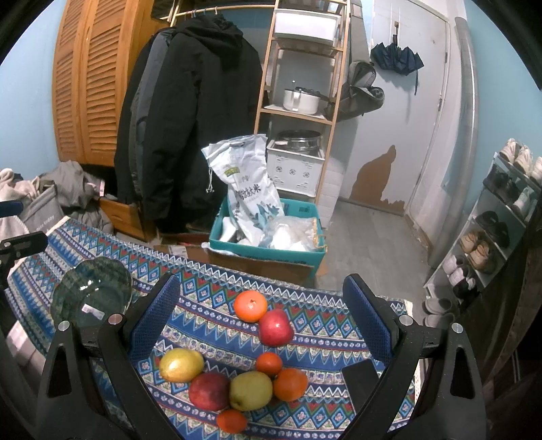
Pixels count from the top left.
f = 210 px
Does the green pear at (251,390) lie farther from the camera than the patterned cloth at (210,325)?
No.
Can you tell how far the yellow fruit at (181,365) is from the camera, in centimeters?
About 24.7cm.
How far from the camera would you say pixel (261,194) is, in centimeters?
About 71.3cm.
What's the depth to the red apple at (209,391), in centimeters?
About 21.8cm.
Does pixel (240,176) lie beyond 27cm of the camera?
Yes.
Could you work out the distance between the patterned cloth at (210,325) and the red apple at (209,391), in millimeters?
About 159mm.
